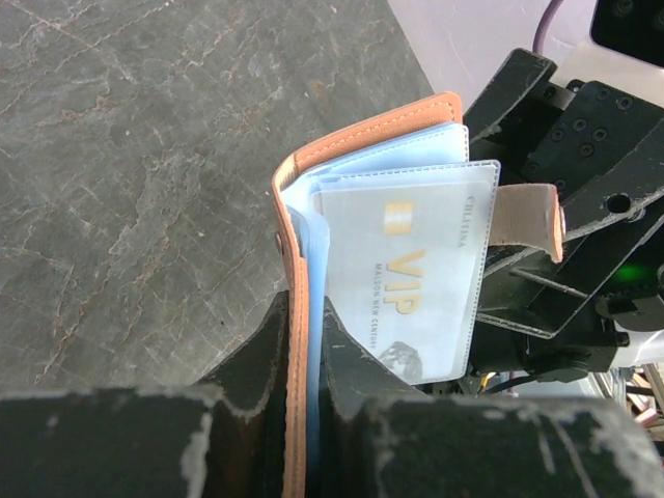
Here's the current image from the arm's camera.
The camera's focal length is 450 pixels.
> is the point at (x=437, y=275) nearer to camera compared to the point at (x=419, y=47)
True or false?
True
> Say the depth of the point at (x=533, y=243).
Depth: 15.2 centimeters.
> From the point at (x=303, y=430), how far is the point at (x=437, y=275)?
My estimate is 8.9 centimeters.
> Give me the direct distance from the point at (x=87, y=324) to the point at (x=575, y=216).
My estimate is 22.6 centimeters.
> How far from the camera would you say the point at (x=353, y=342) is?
Its depth is about 10.2 centimeters.
